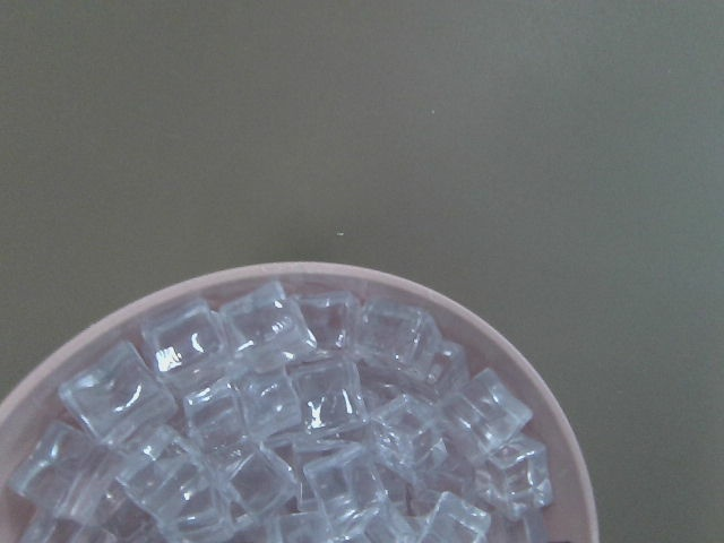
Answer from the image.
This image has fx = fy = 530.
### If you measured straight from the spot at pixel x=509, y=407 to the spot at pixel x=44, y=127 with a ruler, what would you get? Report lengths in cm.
~21.6 centimetres

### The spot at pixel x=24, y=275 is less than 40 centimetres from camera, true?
yes

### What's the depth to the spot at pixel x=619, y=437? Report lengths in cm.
~28.8 centimetres

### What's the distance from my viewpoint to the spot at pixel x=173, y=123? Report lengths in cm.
~23.2 centimetres

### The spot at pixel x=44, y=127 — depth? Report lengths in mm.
~220 millimetres

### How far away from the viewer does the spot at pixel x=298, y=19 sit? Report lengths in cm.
~24.6 centimetres

